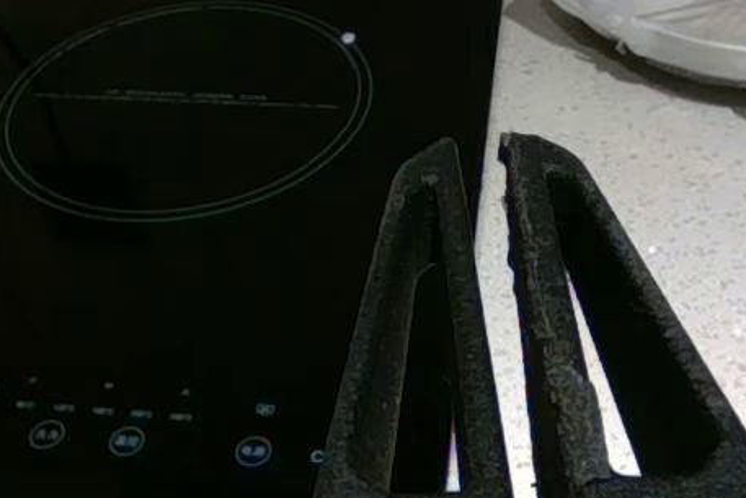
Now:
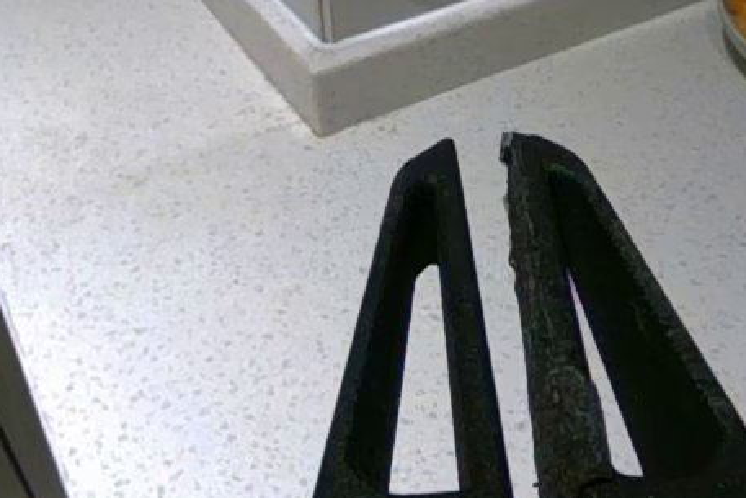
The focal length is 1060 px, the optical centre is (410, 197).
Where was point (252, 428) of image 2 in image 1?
out of view
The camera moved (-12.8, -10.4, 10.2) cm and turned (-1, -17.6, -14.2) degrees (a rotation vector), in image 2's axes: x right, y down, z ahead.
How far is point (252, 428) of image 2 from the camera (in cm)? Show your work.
In image 1: out of view, so can't triangulate
Estimated depth ≈ 40.8 cm
